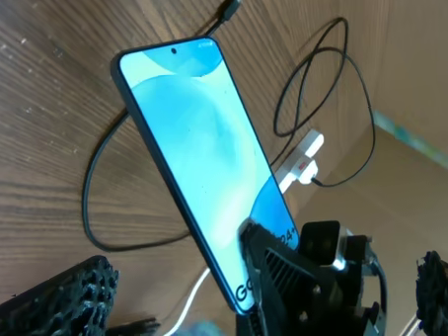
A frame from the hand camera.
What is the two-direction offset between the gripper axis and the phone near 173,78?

0.052 m left and 0.035 m up, then it's aligned.

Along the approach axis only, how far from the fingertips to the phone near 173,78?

It's 0.104 m.

